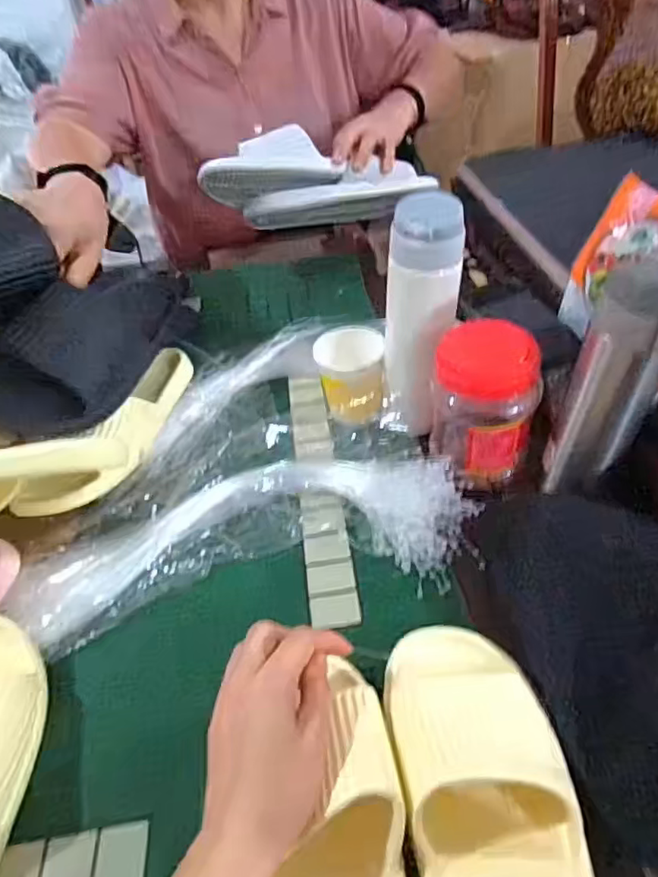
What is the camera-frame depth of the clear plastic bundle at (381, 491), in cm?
51.4
